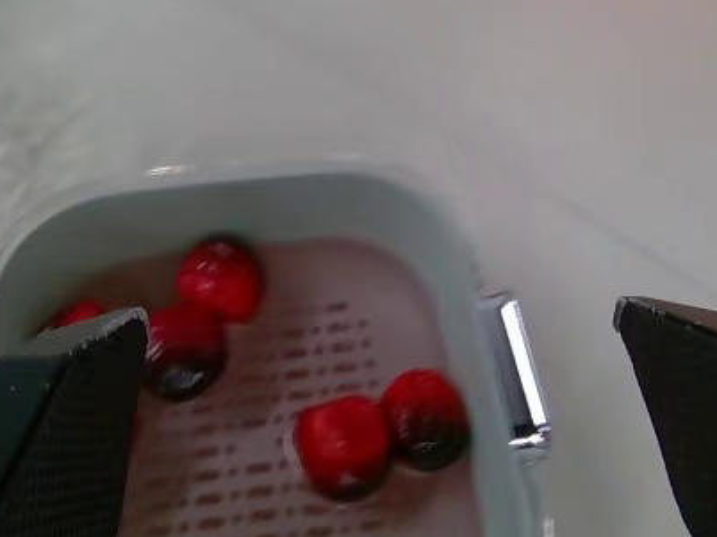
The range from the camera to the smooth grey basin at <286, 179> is 23.8 centimetres.
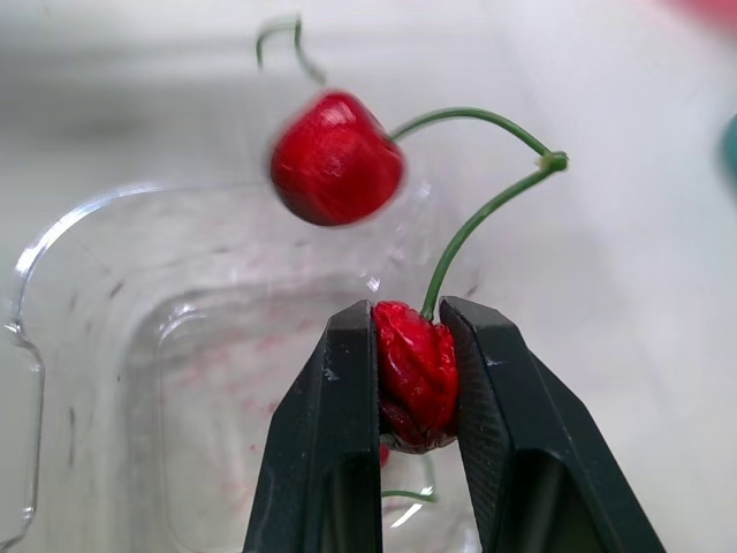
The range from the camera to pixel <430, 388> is 7.7 centimetres.
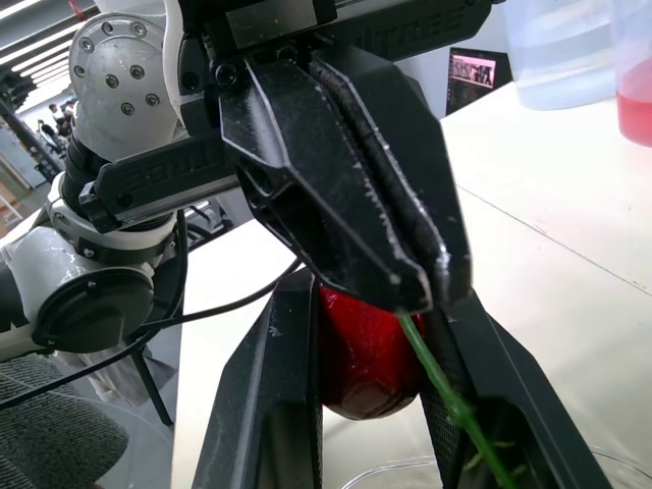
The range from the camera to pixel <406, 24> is 9.4 centimetres.
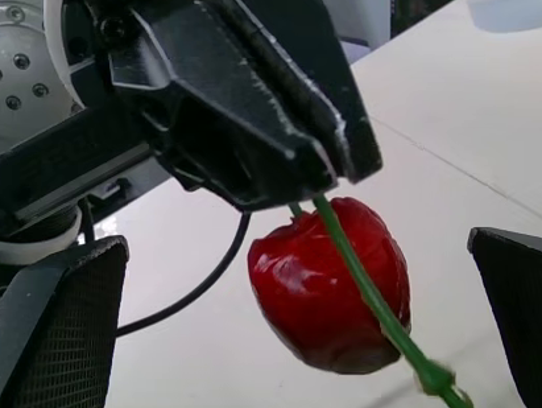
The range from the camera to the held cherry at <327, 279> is 8.6 centimetres.
